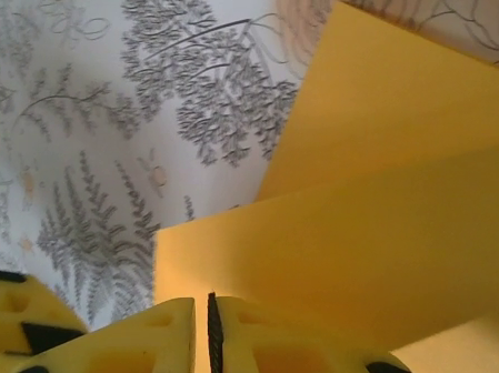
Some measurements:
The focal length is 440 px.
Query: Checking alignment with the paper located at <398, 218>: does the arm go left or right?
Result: right
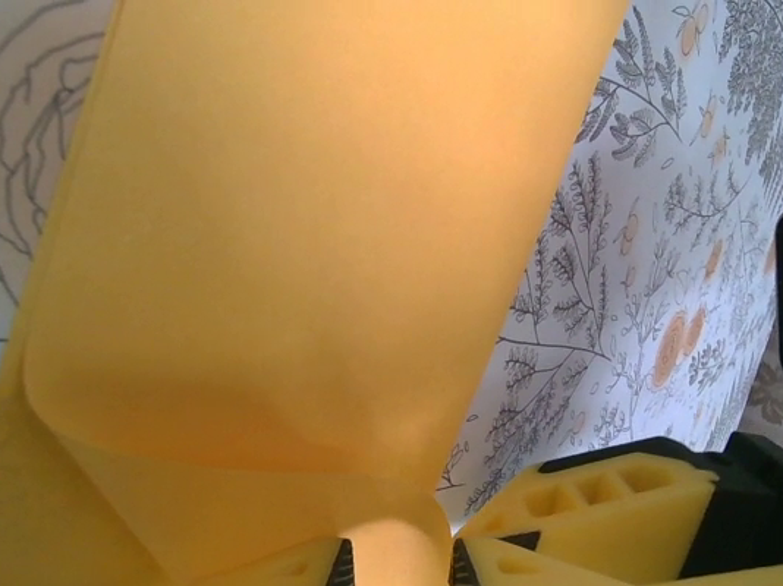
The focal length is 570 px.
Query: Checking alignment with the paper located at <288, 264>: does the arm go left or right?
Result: left
